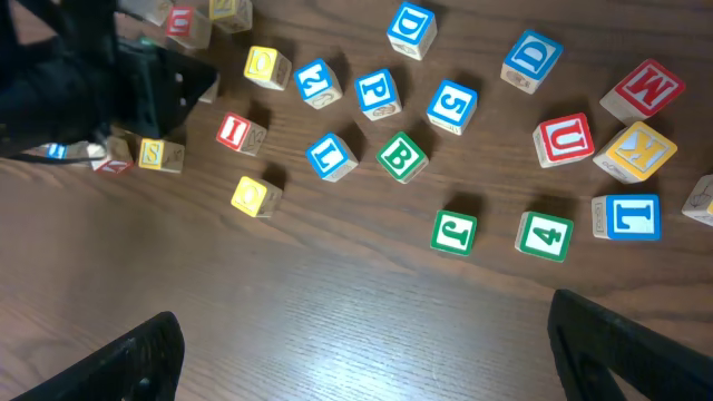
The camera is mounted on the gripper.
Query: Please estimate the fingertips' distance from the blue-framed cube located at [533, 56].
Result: 10.1 in
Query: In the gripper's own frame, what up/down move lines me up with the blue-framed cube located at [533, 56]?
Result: 2.2 in up
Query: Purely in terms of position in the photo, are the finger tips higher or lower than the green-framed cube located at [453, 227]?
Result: lower
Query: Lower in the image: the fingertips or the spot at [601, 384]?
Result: the spot at [601, 384]
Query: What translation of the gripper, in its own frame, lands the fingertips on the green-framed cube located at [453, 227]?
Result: 3.0 in to the right / 2.5 in down / 6.7 in forward
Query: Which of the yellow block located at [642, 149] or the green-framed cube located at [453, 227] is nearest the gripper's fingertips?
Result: the green-framed cube
